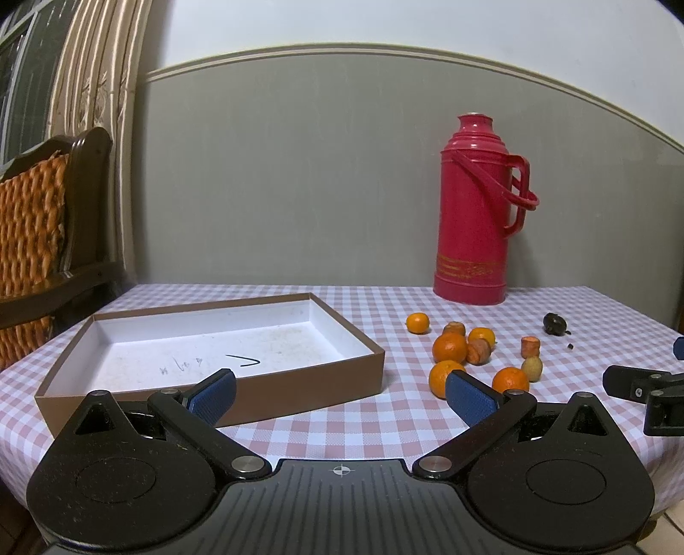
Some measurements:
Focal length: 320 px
Q1. Which one is more distant from the lens: the brown box seen at column 299, row 389 or the surface at column 193, row 315?
A) the surface at column 193, row 315 B) the brown box seen at column 299, row 389
A1. A

Q2. Determine whether the surface at column 125, row 496 or the surface at column 331, row 254 is closer to the camera.
A) the surface at column 125, row 496 B) the surface at column 331, row 254
A2. A

Q3. How far from the camera would you say the surface at column 165, row 301 is?
A) 230.1cm B) 113.2cm C) 55.6cm
A3. C

